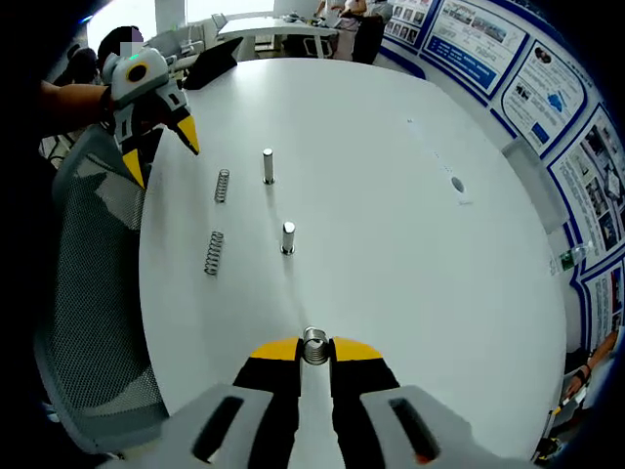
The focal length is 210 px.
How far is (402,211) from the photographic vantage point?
297mm

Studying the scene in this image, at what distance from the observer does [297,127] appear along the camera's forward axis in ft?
1.125

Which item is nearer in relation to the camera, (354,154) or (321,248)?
(321,248)

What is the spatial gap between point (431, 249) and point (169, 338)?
1.230 ft

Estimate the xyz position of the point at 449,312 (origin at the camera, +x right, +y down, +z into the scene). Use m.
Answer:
(0.194, 0.102, 0.242)

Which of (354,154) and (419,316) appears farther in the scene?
(354,154)

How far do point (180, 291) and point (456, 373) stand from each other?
0.393 meters

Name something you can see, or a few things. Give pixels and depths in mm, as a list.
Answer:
- spring (312, 344): 107 mm

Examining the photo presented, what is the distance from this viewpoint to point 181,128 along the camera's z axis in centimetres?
16.0

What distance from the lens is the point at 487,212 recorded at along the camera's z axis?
35.1 cm

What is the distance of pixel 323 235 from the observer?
26.0cm

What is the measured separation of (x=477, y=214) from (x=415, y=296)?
0.262 m

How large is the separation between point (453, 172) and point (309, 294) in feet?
1.360

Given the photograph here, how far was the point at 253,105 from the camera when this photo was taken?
0.363m

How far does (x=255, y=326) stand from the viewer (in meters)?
0.204

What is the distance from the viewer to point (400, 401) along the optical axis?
4.8 centimetres

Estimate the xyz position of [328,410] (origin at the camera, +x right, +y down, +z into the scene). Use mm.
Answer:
(14, 190, 175)

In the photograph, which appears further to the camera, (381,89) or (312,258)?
(381,89)
